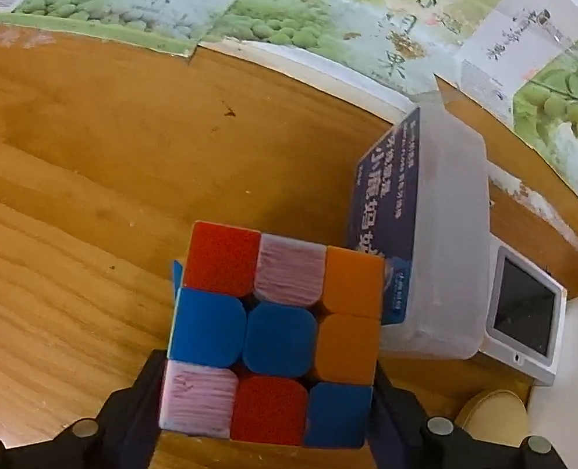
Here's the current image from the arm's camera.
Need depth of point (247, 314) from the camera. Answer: 9.1 cm
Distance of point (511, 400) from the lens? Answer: 14.6 cm
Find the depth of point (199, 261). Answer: 9.3 cm
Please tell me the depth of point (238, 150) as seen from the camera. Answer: 16.8 cm
